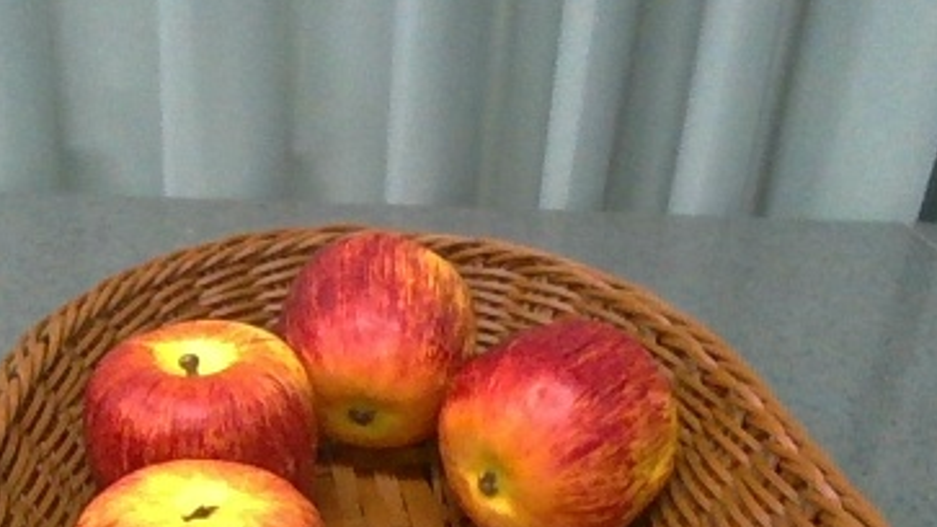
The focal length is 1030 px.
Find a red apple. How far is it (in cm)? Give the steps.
Pixel: (380, 311)
Opposite edges: (324, 435), (418, 242)
Apparent span = √((418 − 324)² + (435 − 242)²) = 215 px
Real span ≈ 7.5 cm
Distance = focal length × real span / apparent span = 1030 × 7.5 / 215 = 35.9 cm
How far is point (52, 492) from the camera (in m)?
0.31
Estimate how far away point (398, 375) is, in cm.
34.2
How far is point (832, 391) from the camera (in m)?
0.46
